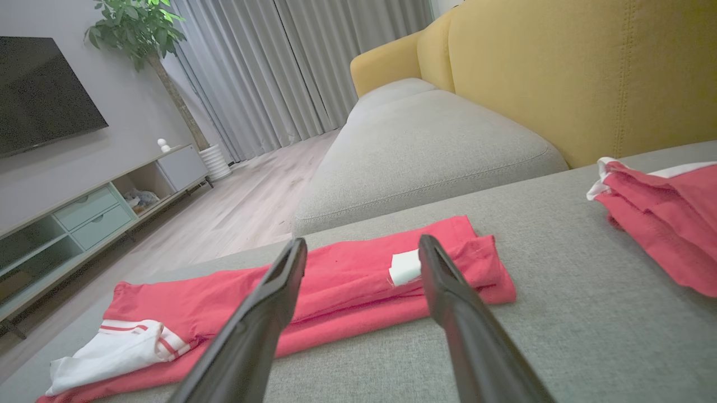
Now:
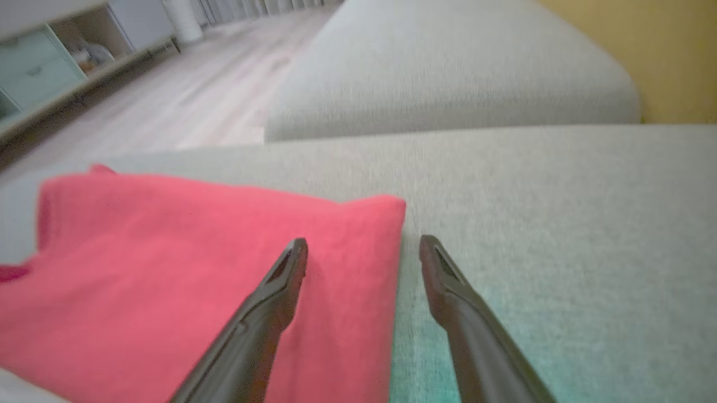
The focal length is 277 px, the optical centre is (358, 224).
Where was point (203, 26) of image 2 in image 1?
[230, 164]
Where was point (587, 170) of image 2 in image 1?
[494, 211]
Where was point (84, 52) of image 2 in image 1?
[136, 199]
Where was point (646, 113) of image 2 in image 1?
[570, 162]
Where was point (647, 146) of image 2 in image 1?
[537, 189]
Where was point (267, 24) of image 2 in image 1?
[282, 154]
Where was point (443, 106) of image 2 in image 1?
[416, 191]
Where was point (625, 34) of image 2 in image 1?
[540, 115]
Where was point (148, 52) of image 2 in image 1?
[187, 191]
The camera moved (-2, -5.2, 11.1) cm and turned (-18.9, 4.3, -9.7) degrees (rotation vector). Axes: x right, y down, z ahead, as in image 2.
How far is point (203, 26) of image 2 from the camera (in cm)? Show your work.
In image 1: (230, 164)
Lens distortion: small
With the camera's turn undone = (230, 164) rotated by (18.9, -4.3, 9.7) degrees = (204, 23)
Disparity in y = 23 − 26 = -3 px, too small to triangulate
Estimated depth ≈ 305.3 cm
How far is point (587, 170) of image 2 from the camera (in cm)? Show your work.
In image 1: (494, 211)
Lens distortion: small
With the camera's turn undone = (494, 211) rotated by (18.9, -4.3, 9.7) degrees = (484, 140)
Disparity in x = 484 − 587 = -103 px
Pixels from centre = 484 − 358 = 126 px
Depth = (focal length × move right − pixels from centre × move ahead) / disparity = (277 × (-2) − 126 × 11.1) / (-103) = (-554 − 1398.6) / (-103) = -1952.6 / (-103) = 19.0 cm
